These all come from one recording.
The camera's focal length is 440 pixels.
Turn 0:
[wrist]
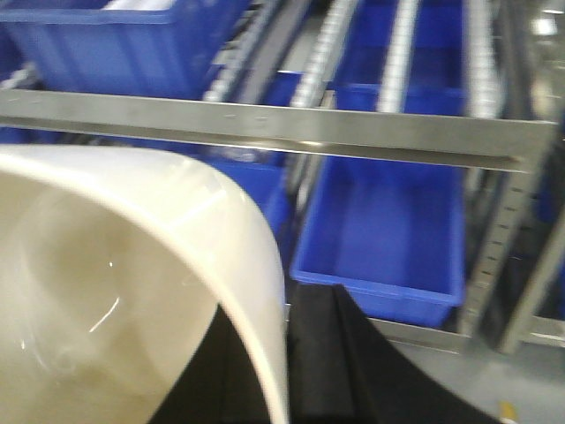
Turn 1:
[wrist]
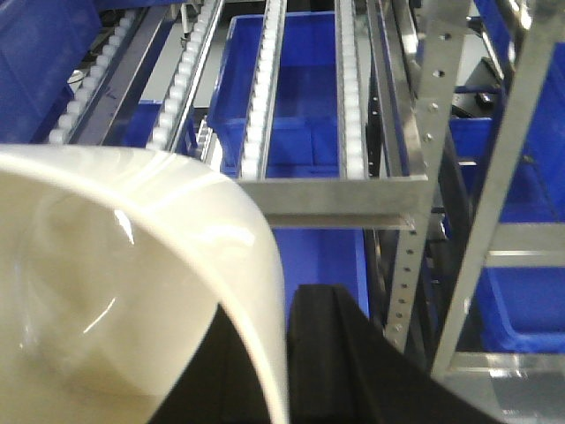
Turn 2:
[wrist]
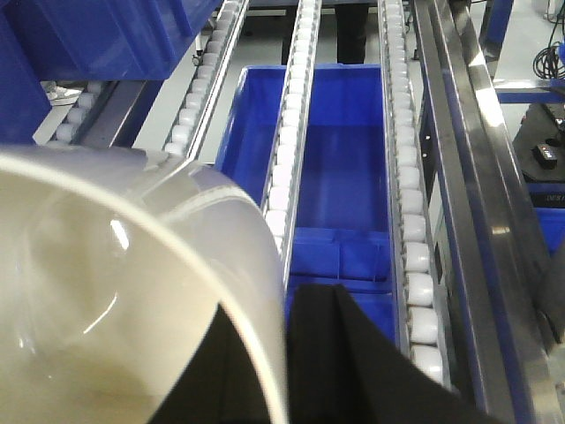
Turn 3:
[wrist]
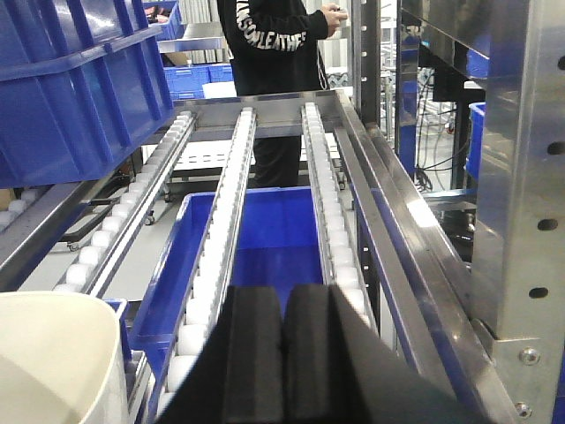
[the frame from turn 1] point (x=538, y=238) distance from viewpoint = 663 mm
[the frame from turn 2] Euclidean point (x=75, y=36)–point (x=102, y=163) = 563 mm
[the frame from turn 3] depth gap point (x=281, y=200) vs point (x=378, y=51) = 170 mm
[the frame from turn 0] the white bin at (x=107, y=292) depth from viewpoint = 163 mm
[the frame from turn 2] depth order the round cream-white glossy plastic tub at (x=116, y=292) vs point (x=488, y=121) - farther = point (x=488, y=121)
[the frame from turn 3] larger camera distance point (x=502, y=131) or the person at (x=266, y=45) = the person at (x=266, y=45)
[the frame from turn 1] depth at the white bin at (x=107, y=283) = 162 mm
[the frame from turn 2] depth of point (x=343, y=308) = 97 mm
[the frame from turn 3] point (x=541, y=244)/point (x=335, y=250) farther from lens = point (x=335, y=250)
